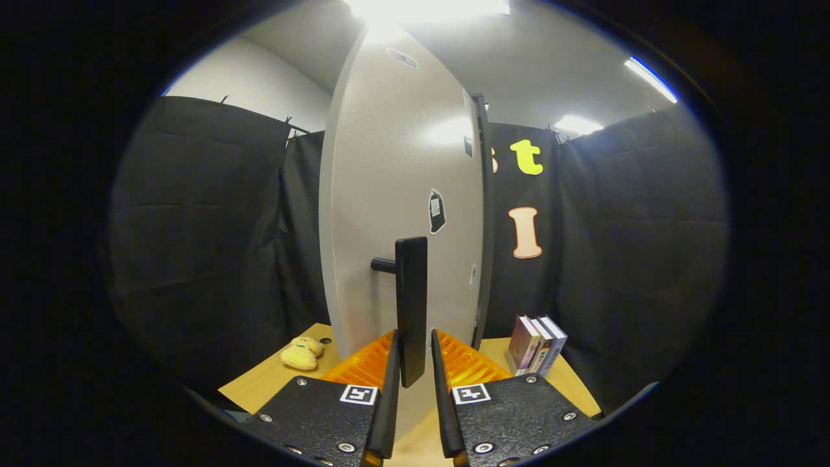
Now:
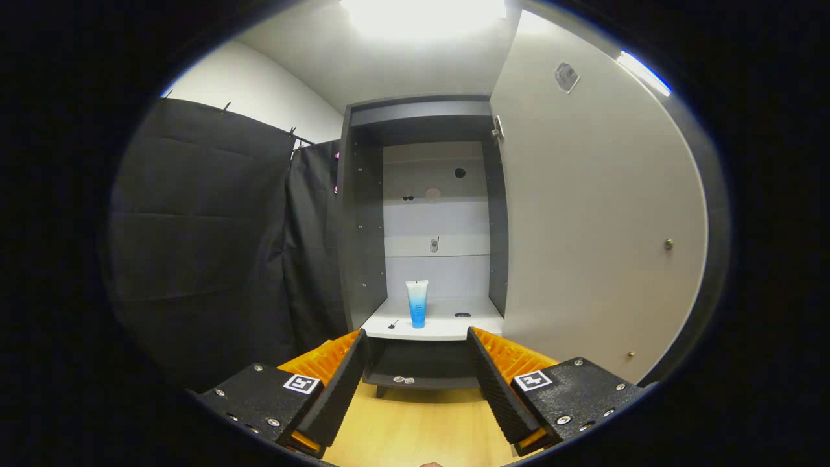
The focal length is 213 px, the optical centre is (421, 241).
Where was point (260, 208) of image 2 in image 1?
[255, 196]
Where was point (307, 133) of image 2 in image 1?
[303, 122]
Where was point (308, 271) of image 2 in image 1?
[299, 256]
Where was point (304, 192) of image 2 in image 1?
[297, 180]
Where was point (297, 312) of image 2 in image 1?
[288, 296]
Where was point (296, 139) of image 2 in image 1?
[291, 128]
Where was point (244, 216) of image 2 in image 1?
[240, 205]
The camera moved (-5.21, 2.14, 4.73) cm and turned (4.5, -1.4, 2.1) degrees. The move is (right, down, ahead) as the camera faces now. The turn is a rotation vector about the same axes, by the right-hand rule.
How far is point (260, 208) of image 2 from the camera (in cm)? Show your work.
Same point in image 1: (255, 196)
Lens distortion: too large to triangulate
Depth by eye ≈ 91.8 cm
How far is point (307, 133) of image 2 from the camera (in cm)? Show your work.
Same point in image 1: (303, 122)
Lens distortion: too large to triangulate
Depth by eye ≈ 146.4 cm
